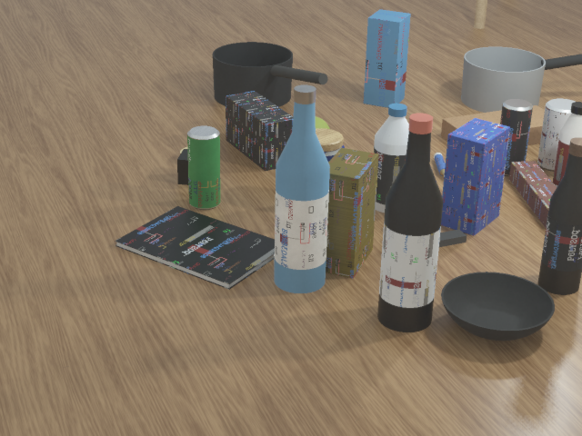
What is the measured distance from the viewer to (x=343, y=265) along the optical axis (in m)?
1.546

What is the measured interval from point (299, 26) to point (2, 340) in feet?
5.008

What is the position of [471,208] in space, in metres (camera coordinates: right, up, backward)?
(0.289, 0.015, -1.662)

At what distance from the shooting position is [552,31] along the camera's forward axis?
106.68 inches

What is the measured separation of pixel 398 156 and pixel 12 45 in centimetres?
121.7

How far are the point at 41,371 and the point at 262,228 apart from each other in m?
0.489

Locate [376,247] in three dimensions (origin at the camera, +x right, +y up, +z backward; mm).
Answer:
(136, -47, -1637)

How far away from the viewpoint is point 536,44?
8.557ft

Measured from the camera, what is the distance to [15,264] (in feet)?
5.136

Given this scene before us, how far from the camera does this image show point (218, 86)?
217.3 centimetres

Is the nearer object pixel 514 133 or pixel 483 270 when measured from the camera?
pixel 483 270

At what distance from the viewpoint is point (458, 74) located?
2.385 meters

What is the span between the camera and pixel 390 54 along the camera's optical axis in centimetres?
213.3

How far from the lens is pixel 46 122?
81.76 inches

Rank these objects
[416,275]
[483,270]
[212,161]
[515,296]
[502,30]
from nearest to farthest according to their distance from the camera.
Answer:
[416,275]
[515,296]
[483,270]
[212,161]
[502,30]

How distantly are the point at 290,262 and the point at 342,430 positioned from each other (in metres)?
0.323

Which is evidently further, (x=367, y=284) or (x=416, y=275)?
(x=367, y=284)
